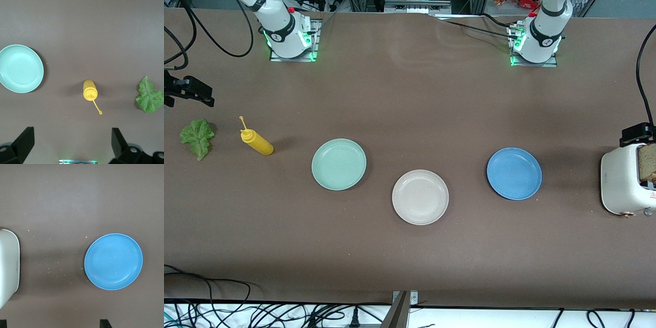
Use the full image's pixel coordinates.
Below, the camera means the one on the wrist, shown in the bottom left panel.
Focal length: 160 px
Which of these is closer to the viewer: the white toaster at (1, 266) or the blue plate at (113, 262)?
the white toaster
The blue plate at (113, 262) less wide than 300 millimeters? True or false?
true
